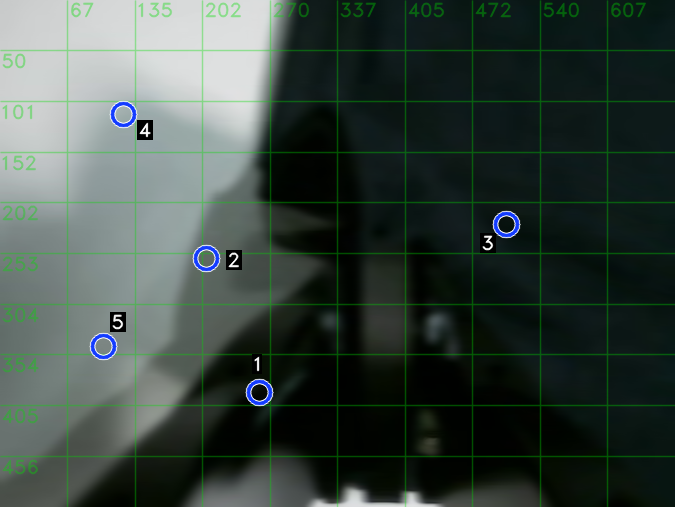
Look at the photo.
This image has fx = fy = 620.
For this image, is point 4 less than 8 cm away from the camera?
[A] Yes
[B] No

[B] No

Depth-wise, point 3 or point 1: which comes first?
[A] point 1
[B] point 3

[A] point 1

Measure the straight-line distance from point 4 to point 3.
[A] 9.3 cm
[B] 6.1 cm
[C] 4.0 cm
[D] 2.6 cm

[A] 9.3 cm

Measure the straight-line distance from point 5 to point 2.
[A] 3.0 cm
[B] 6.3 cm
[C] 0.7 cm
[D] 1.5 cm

[A] 3.0 cm

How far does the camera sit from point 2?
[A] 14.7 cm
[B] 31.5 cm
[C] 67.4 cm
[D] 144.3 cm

[A] 14.7 cm

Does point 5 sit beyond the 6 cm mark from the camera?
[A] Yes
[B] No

[A] Yes

